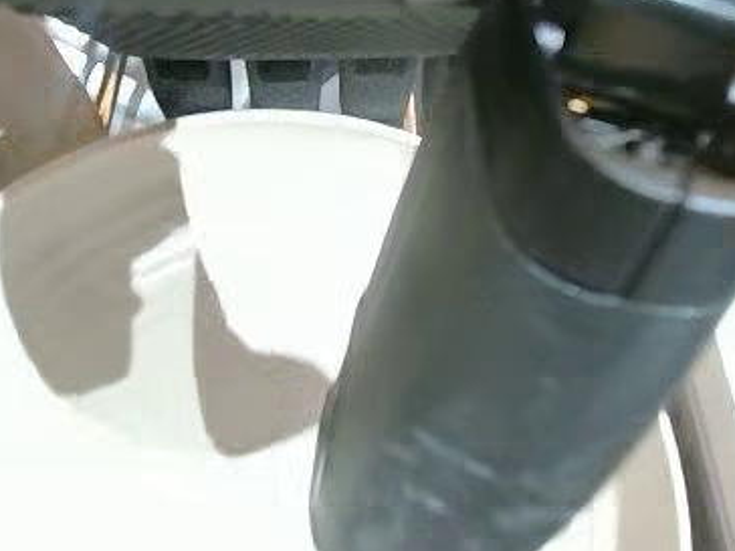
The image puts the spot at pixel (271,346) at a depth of 6.3 inches.
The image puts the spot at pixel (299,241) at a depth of 5.9 inches.
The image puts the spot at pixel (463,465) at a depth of 2.7 inches.
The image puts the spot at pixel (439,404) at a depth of 2.5 inches.
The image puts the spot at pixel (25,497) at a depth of 5.7 inches.
